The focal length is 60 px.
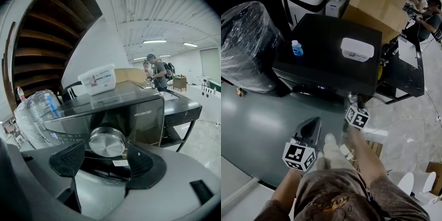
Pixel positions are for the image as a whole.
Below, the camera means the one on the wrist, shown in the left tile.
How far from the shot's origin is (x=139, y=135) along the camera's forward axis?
0.343 ft

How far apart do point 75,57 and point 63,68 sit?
1.299 ft

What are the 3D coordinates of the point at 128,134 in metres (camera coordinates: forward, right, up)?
(0.105, 0.031, -0.040)

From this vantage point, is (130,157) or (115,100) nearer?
(130,157)

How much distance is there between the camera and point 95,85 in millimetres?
248

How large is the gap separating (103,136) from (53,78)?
6.158 ft

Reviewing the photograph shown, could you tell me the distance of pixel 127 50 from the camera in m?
2.940

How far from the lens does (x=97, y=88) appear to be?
0.836 feet

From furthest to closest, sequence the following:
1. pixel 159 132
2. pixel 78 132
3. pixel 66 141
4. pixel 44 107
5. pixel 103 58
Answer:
1. pixel 103 58
2. pixel 44 107
3. pixel 66 141
4. pixel 78 132
5. pixel 159 132

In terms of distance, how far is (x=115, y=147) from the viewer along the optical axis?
0.100 metres

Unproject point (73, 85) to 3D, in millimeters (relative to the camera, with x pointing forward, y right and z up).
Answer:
(974, -631, 431)

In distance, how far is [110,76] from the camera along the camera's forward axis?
22.7 centimetres

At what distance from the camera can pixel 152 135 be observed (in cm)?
10.3

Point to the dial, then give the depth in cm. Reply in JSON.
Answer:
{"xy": [107, 142], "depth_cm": 9.8}

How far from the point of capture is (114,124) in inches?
3.98

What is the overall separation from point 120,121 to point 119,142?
3.2cm

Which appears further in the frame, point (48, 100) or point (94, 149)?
point (48, 100)

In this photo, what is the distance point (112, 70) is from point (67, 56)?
1685 millimetres
